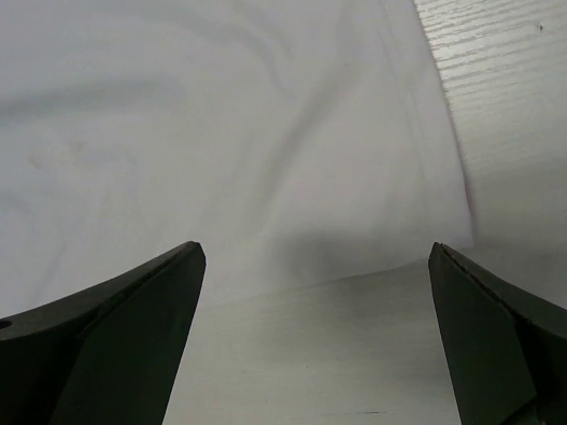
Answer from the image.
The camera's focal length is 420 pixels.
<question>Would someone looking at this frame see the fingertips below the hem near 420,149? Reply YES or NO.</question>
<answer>YES</answer>
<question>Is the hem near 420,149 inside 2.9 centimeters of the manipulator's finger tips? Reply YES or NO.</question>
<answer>NO</answer>
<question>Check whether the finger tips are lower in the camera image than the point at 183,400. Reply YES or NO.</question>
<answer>NO</answer>
